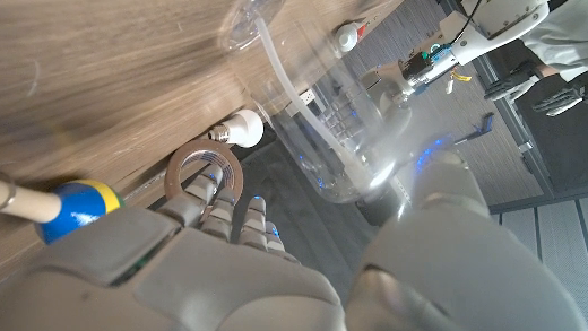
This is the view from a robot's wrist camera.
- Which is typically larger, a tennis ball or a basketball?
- A basketball is typically larger than a tennis ball.
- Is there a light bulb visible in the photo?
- Yes, there is.
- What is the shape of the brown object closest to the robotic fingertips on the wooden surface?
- It is shaped like a ring, with an open centre.
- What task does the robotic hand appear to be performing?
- It appears to be reaching for or handling items on a wooden surface.
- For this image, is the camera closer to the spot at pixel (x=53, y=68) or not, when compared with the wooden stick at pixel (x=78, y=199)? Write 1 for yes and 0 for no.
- 1
